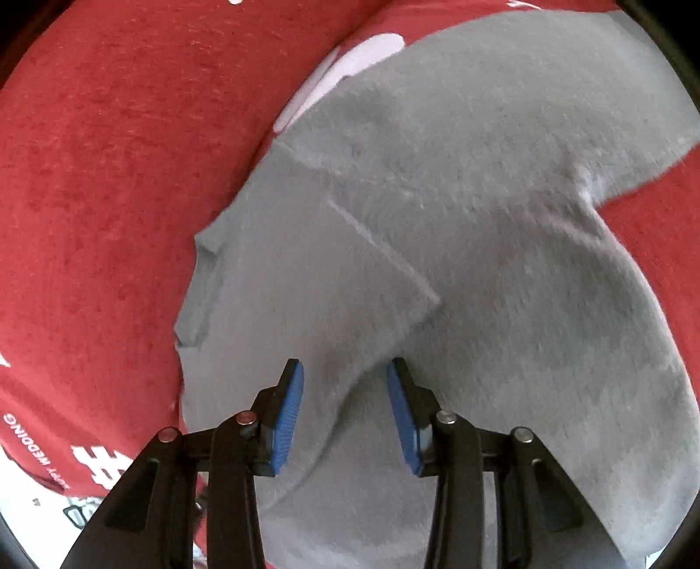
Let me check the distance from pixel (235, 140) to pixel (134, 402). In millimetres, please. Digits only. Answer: 424
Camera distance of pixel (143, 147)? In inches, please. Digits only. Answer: 5.8
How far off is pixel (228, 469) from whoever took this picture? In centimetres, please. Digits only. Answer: 5.5
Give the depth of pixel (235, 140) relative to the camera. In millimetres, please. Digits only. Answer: 212
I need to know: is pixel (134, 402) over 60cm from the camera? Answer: no
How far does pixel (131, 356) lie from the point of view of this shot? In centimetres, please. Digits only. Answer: 27.5
